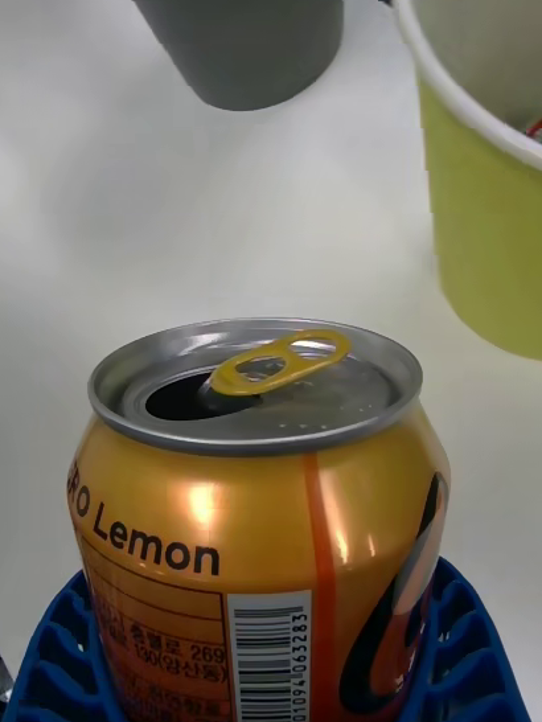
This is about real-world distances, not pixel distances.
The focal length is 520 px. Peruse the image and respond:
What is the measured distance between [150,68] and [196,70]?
0.410ft

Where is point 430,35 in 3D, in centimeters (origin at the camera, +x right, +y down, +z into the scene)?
(7.2, -14.7, 23.9)

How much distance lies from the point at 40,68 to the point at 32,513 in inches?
19.20

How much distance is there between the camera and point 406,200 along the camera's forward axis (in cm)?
41.5

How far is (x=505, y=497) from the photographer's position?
332 millimetres

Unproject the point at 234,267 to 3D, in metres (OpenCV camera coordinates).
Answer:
(-0.030, -0.078, 0.440)

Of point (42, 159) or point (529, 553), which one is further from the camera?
point (42, 159)

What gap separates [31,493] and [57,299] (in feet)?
0.575

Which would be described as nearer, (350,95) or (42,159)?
(350,95)

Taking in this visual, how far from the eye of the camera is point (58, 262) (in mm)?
490

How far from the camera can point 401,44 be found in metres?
0.462

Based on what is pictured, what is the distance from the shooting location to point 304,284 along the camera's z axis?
0.417m

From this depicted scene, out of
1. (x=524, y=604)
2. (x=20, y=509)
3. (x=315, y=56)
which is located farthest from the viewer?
(x=315, y=56)

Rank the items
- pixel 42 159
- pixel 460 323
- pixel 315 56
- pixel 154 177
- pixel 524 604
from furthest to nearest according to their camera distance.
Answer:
pixel 42 159 > pixel 154 177 > pixel 315 56 > pixel 460 323 > pixel 524 604

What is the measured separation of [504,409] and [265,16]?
329 mm

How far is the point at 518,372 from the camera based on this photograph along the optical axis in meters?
0.353

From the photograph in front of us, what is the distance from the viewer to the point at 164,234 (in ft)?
1.543

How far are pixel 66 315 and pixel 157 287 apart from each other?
3.52 inches

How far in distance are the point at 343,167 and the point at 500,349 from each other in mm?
199

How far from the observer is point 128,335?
1.462 feet

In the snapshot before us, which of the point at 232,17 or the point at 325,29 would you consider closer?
the point at 232,17

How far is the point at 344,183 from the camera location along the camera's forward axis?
435 mm

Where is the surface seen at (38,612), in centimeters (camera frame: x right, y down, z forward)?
(-17.4, 18.9, 37.7)
